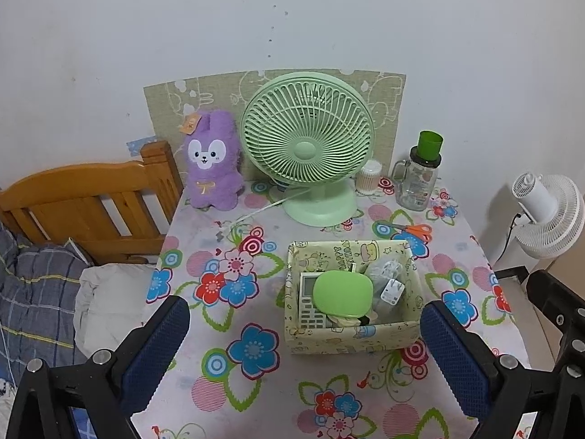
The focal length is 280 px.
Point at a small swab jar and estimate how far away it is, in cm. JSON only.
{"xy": [366, 177], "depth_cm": 64.0}
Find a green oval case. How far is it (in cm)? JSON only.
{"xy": [343, 294], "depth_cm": 41.0}
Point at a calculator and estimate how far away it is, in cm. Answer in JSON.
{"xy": [311, 305], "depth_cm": 43.0}
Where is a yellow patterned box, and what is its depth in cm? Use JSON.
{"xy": [352, 341], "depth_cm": 34.5}
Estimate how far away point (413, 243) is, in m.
0.559
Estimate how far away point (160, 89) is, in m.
0.522
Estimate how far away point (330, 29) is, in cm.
46.9
